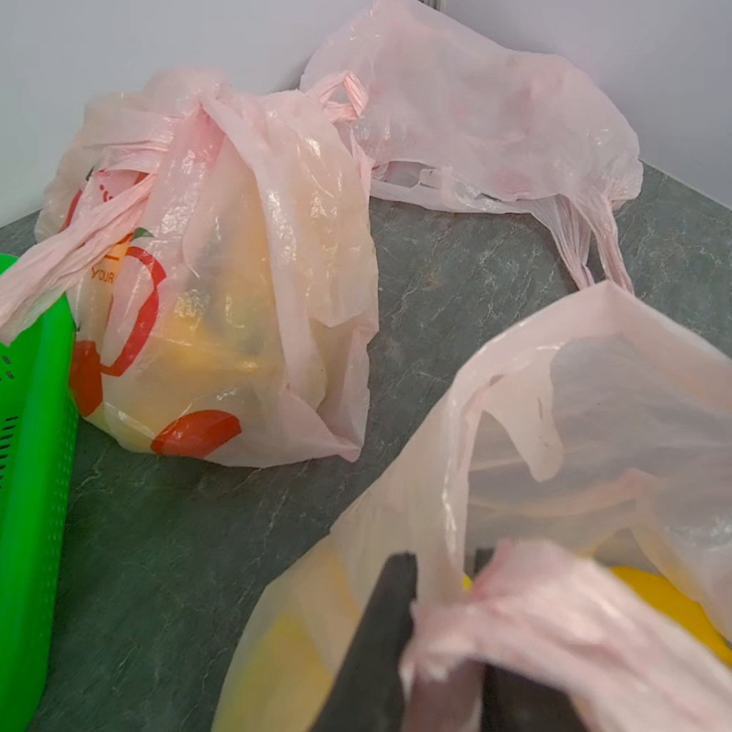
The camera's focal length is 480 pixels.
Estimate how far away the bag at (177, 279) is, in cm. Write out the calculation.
Physical size ≈ 21.6 cm
Opposite edges: (169, 454), (188, 71)
Apparent size = √((188 - 169)² + (454 - 71)²) = 383 px
Depth = focal length · physical size / apparent size = 480 · 21.6 / 383 = 27.1 cm
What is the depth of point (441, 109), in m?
0.543
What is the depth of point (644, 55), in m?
0.565
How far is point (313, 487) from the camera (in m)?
0.315
